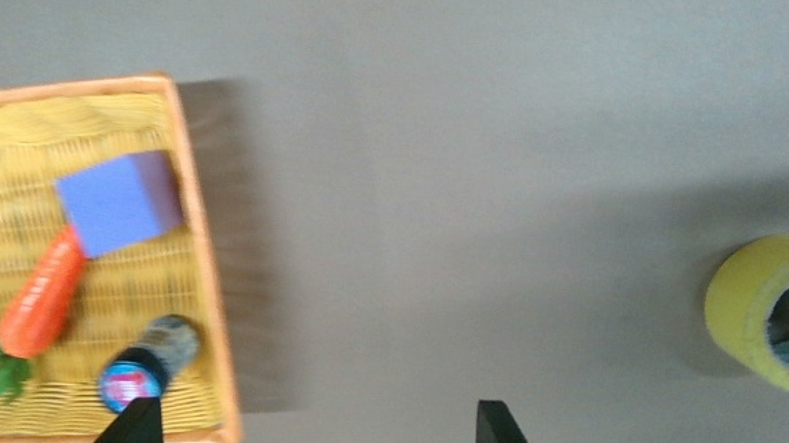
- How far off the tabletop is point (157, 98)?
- 5 centimeters
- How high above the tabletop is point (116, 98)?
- 5 centimeters
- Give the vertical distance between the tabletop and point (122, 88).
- 6 centimeters
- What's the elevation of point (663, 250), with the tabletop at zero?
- 0 centimeters
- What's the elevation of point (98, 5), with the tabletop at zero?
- 0 centimeters
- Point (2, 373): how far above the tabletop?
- 3 centimeters
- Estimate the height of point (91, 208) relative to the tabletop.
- 7 centimeters
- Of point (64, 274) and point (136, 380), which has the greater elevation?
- point (136, 380)
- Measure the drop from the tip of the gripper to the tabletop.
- 28 centimeters
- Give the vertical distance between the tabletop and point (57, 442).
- 7 centimeters
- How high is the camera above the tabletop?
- 43 centimeters
